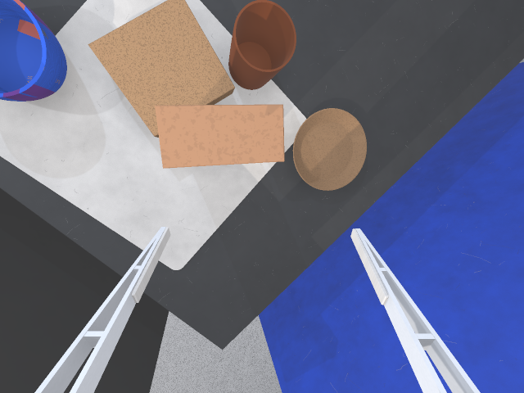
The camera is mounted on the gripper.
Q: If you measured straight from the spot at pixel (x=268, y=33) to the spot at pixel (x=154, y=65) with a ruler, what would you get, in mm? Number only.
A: 162
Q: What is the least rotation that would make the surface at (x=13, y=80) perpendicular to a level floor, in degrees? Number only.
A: 90
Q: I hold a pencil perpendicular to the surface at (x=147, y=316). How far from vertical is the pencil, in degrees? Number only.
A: 90
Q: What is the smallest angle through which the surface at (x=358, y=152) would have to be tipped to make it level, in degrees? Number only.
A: 34
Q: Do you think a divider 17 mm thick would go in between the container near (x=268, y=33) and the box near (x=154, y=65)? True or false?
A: False
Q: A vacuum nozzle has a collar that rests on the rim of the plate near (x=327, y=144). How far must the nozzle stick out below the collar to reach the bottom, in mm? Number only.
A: 13
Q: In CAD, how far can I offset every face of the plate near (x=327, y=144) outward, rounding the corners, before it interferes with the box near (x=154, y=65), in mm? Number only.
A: 122
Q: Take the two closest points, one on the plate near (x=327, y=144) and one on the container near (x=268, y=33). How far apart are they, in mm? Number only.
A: 86
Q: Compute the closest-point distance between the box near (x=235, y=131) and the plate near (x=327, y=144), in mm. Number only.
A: 77
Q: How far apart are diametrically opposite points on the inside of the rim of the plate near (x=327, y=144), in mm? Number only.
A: 140
